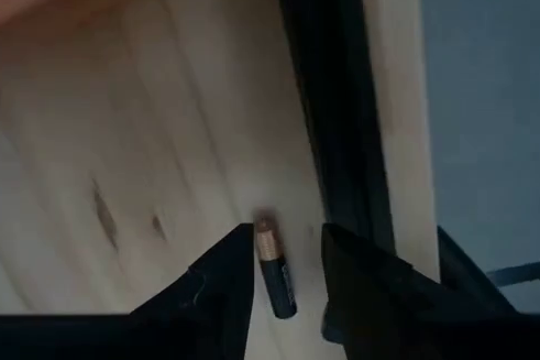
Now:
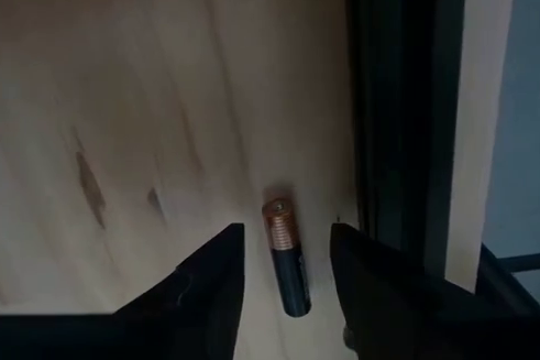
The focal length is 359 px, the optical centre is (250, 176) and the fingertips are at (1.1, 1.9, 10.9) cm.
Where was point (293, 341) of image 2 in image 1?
[283, 341]
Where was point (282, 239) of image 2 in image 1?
[268, 251]
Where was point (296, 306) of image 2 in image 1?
[283, 309]
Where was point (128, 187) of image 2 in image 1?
[135, 213]
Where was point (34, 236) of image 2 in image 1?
[60, 259]
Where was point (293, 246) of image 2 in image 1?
[277, 256]
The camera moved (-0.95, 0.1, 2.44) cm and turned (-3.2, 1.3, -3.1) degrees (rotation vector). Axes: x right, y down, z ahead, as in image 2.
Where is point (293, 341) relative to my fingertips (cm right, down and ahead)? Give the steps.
Match in image 1: (283, 341)
Lens distortion: small
With the camera's turn undone = (283, 341) rotated by (3.2, -1.3, 3.1) degrees = (266, 318)
Shift in x = 266 - 293 = -27 px
Pixels from centre = 266 - 250 = 16 px
Depth = (focal length * move right - pixels from centre * move ahead) / shift = (359 * (-0.95) - 16 * 2.44) / (-27) = (-341.05 - 39.04) / (-27) = -380.09 / (-27) = 14.1 cm
Right of the camera = (x - centre x) * depth / focal length = (293 - 250) * 14.1 / 359 = 1.7 cm
Down from the camera = (y - centre y) * depth / focal length = (341 - 176) * 14.1 / 359 = 6.5 cm
Offset = (right, down, depth) - fingertips = (1.7, 6.5, 14.1) - (1.1, 1.9, 10.9) = (0.6, 4.6, 3.2) cm
Would closing now pinch that exact spot? no
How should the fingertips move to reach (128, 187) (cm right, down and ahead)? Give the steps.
Match in image 1: (135, 213)
Lens distortion: small
With the camera's turn undone = (135, 213) rotated by (3.2, -1.3, 3.1) degrees = (125, 187)
Shift in x = 125 - 128 = -3 px, too small to triangulate
Estimated depth: about 11.3 cm
Right of the camera = (x - centre x) * depth / focal length = (128 - 250) * 11.3 / 359 = -3.8 cm
Down from the camera = (y - centre y) * depth / focal length = (187 - 176) * 11.3 / 359 = 0.3 cm
Offset = (right, down, depth) - fingertips = (-3.8, 0.3, 11.3) - (1.1, 1.9, 10.9) = (-4.9, -1.6, 0.4) cm
Would closing now pinch that exact spot? maybe
